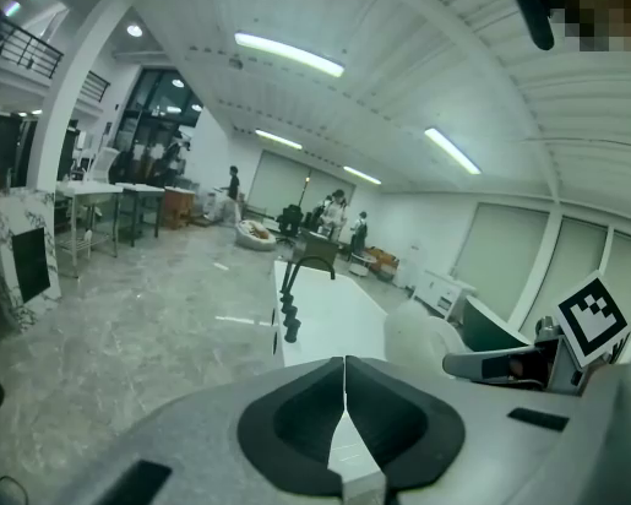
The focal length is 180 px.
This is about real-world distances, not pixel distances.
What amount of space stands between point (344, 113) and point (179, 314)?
3666 millimetres

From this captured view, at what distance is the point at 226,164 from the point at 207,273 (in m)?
4.460

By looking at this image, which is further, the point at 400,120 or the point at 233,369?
the point at 400,120

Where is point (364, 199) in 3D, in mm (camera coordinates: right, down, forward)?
(1609, -1807, 5971)

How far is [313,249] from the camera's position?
8.345 ft

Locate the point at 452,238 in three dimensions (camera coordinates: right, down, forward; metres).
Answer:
(3.003, -0.359, 3.452)

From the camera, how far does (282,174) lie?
18.075 ft

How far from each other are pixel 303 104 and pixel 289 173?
2614 millimetres

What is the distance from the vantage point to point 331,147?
14.975 feet

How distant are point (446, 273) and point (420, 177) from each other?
2.444 meters

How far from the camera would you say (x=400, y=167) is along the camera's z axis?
4045mm

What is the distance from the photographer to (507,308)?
206.9 cm

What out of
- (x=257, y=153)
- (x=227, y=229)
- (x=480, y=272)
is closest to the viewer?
(x=480, y=272)

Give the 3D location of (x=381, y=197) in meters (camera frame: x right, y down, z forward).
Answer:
(2.255, -1.926, 6.075)

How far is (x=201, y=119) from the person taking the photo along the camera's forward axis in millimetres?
4716

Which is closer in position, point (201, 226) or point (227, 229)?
point (201, 226)

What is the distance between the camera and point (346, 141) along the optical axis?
3.931 metres

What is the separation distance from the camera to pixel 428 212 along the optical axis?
423.9 cm

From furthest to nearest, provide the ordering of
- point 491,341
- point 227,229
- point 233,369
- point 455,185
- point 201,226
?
point 227,229, point 201,226, point 455,185, point 491,341, point 233,369

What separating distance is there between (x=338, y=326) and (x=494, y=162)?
3.428 metres

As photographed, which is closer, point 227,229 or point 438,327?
point 438,327

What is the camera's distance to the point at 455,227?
3.452 metres

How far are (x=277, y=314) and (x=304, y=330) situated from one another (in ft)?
0.558
